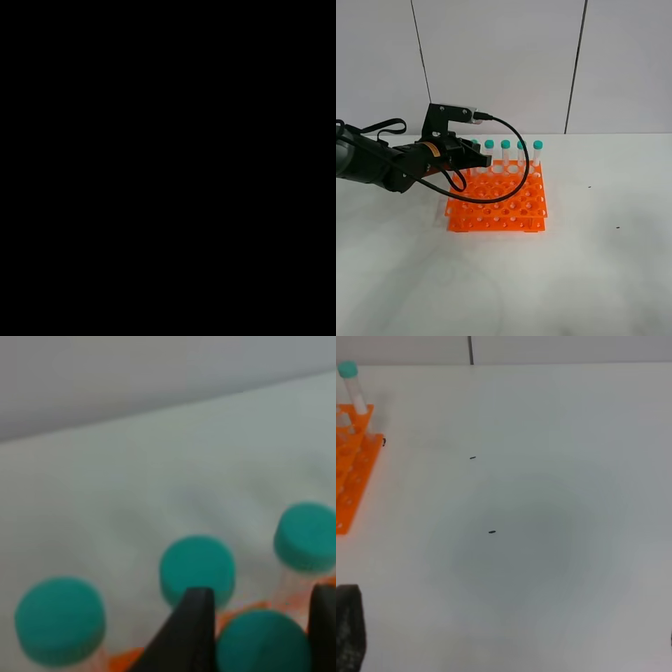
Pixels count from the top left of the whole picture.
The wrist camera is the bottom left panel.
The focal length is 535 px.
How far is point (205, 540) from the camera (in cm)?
14.6
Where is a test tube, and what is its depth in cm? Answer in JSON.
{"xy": [263, 656], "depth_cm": 10.6}
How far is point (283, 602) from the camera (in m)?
0.175
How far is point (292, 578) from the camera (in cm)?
15.7
